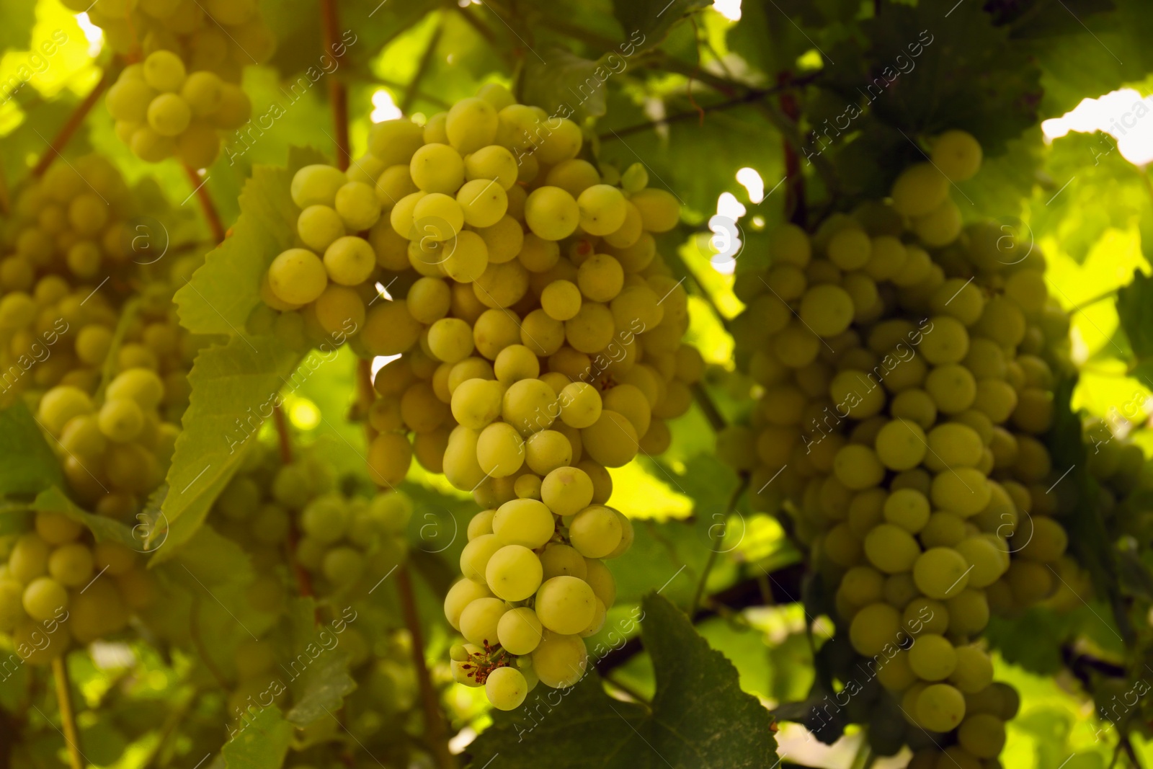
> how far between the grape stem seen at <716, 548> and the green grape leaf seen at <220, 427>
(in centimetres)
Approximately 22.6 centimetres.
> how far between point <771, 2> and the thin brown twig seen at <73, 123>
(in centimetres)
Approximately 28.8 centimetres.
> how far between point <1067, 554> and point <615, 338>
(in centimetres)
Approximately 20.6 centimetres.
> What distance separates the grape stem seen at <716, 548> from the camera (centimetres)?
That's 50.6 centimetres.
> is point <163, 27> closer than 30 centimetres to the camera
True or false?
false
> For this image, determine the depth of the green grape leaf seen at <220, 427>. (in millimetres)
Depth: 359 millimetres.
